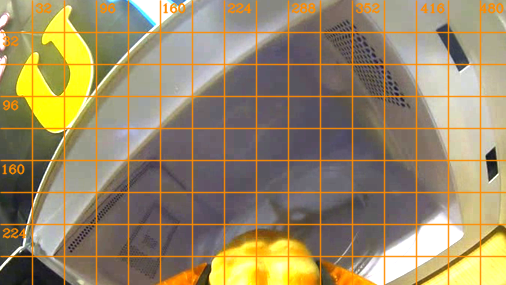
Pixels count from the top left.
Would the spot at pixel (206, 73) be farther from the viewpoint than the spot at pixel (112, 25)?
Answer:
nope
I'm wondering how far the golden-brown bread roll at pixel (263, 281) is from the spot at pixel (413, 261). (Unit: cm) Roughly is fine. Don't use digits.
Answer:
eleven centimetres
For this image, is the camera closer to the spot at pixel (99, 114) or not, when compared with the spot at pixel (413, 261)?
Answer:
yep
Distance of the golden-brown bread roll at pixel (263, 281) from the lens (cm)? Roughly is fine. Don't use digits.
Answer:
ten centimetres
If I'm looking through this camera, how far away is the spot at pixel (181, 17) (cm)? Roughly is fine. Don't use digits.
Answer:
eight centimetres
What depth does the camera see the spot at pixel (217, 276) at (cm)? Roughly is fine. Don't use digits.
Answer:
eleven centimetres
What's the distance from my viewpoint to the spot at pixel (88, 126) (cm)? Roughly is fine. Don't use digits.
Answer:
ten centimetres
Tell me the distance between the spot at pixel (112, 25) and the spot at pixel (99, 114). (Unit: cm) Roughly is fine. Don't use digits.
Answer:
forty-six centimetres
